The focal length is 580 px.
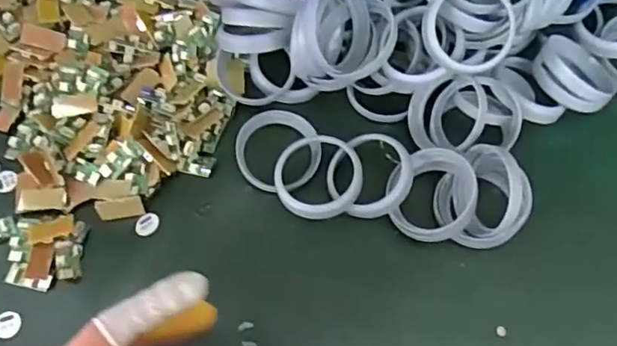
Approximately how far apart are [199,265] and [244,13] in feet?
0.610

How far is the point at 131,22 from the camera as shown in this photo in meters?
0.474

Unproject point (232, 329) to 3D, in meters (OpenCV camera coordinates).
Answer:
(-0.048, 0.100, 0.366)

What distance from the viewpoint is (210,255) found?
0.386 m

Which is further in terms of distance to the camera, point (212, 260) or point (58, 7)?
point (58, 7)

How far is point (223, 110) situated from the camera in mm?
432

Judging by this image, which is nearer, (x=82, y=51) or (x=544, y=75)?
(x=544, y=75)

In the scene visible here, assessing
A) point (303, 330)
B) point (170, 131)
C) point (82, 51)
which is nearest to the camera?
point (303, 330)

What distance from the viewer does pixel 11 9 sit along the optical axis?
482 mm

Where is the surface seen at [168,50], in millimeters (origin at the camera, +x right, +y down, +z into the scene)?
(-111, -97, 465)

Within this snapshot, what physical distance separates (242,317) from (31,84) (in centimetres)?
25.1

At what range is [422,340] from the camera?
360 millimetres

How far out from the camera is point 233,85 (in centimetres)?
43.6

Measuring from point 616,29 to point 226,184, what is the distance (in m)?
0.318

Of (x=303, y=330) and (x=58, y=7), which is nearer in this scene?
(x=303, y=330)

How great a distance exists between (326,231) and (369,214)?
3.2 cm

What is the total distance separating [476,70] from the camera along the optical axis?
383 millimetres

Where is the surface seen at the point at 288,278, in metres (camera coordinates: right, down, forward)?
(-0.014, 0.070, 0.384)

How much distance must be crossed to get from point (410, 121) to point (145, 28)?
0.225 m

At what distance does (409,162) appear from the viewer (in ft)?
1.284

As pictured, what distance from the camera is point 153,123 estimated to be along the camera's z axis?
42.3 centimetres

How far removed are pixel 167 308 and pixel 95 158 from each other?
0.177 m

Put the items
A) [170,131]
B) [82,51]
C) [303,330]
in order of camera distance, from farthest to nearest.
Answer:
[82,51]
[170,131]
[303,330]
